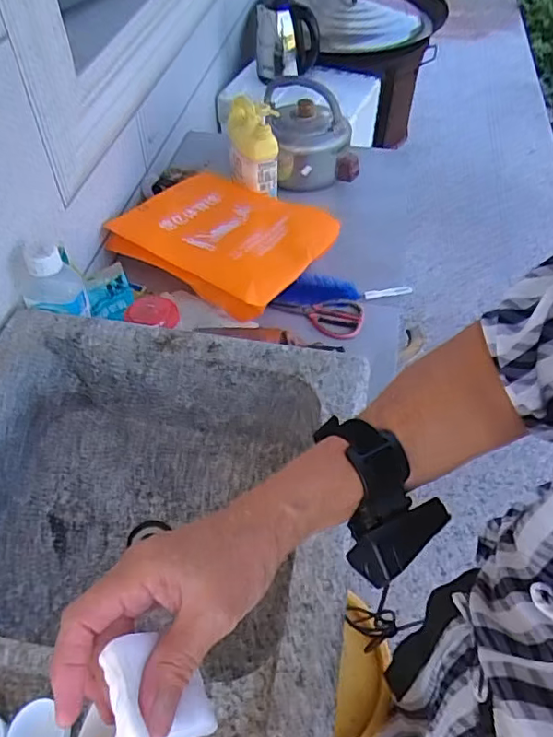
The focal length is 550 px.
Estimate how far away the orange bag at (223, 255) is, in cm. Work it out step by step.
Opposite edges: (106, 246), (339, 224)
Real size ~ 46.8 cm
Size in pixels = sqrt((339 - 106)**2 + (246 - 224)**2) = 234 px
Distance from the camera = focal length * real size / size in pixels = 550 * 46.8 / 234 = 110.0 cm
